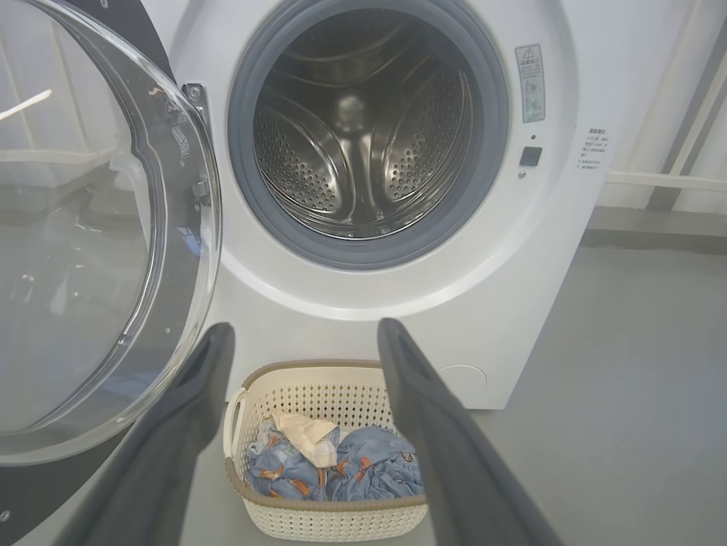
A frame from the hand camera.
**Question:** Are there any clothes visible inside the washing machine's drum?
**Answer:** No, the drum looks empty.

**Question:** Give me the depth of the steel drum at (363, 144).
**Answer:** 0.723 meters

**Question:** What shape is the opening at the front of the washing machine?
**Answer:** The opening is round.

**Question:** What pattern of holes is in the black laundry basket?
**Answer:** The basket is cream, not black; it has rows of small holes.

